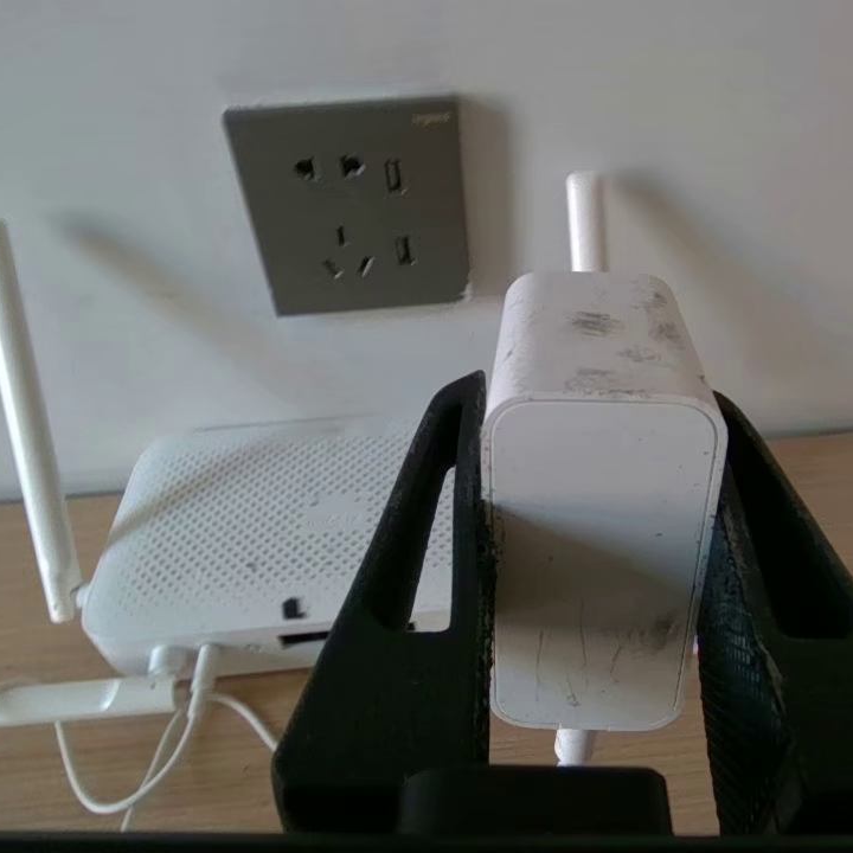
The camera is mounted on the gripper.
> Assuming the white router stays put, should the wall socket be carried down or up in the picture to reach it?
down
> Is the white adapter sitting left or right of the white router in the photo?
right
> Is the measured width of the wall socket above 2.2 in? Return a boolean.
true
